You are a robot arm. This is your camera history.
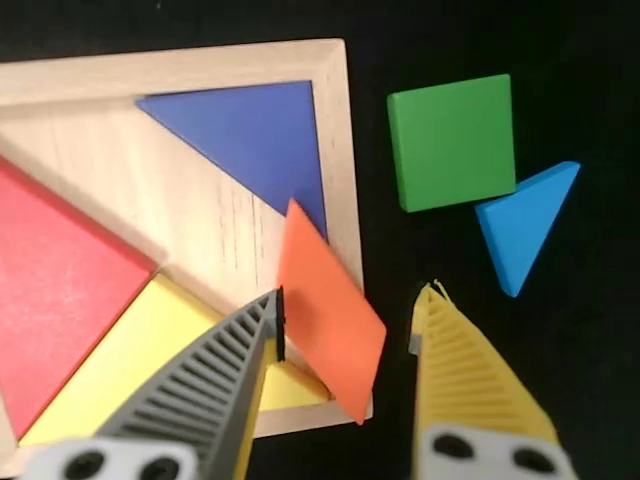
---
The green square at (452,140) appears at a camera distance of 0.137 m.
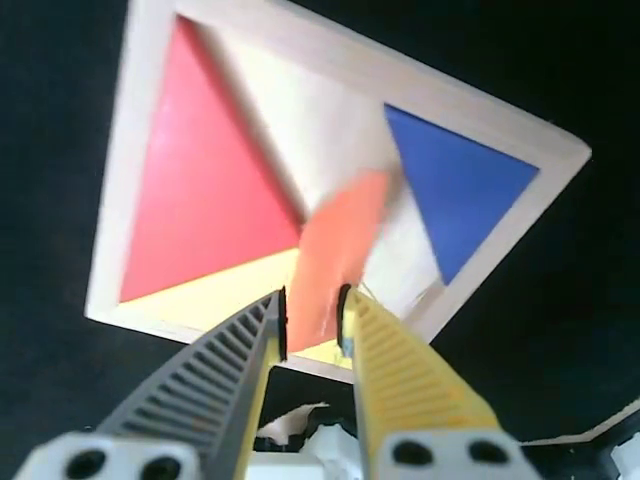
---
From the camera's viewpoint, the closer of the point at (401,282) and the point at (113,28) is the point at (113,28).
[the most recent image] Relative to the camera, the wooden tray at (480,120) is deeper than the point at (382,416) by 0.038 m.
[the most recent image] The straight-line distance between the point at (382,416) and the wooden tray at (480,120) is 0.081 m.
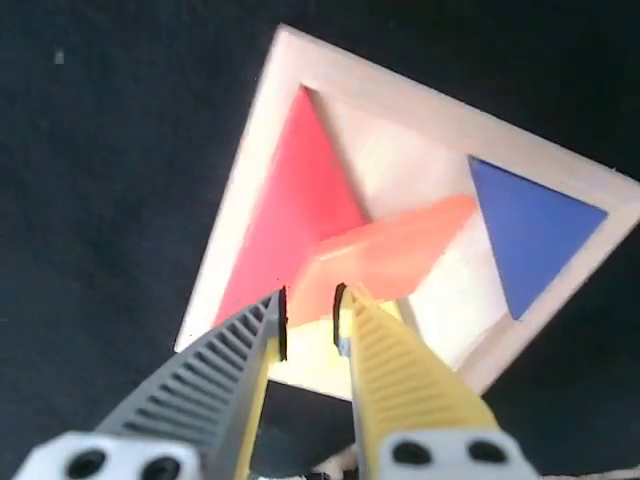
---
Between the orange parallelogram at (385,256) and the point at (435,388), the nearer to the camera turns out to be the point at (435,388).
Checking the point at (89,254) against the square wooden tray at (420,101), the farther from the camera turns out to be the point at (89,254).
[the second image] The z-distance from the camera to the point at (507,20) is 0.108 m.
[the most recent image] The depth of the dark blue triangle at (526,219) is 0.146 m.
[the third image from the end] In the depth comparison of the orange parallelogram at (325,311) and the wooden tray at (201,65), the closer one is the wooden tray.
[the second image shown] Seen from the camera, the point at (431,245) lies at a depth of 0.150 m.
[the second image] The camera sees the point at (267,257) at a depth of 0.156 m.
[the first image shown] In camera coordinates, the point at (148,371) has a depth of 0.146 m.
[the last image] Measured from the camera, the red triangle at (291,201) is 0.144 m away.
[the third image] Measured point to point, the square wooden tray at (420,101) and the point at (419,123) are 0.006 m apart.
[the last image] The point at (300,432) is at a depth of 0.216 m.
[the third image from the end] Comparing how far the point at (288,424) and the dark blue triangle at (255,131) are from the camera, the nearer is the dark blue triangle at (255,131).
